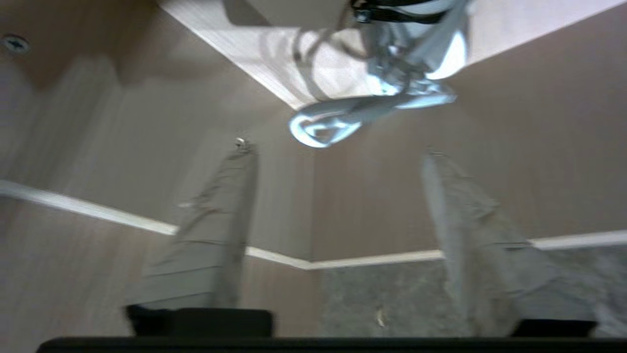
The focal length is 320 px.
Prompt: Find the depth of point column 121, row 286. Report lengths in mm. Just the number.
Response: 143

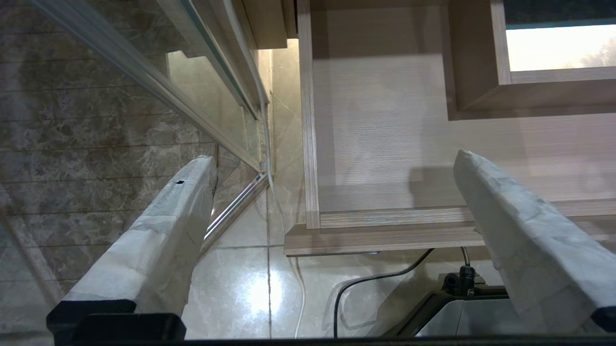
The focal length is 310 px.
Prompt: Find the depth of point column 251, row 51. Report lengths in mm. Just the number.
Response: 540

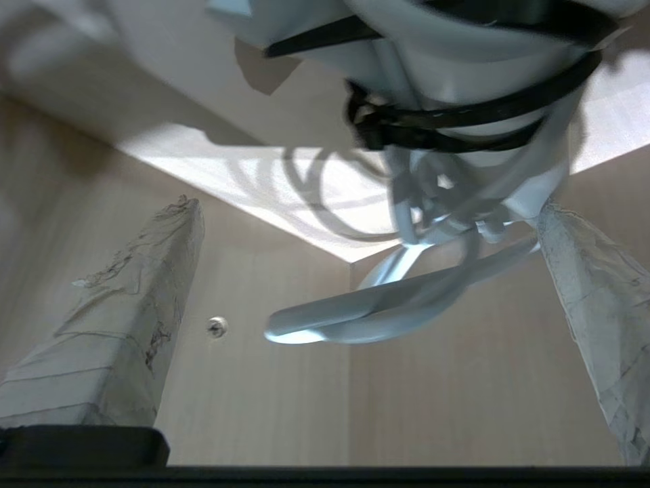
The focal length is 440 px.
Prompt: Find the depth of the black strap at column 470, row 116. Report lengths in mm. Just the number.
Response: 79

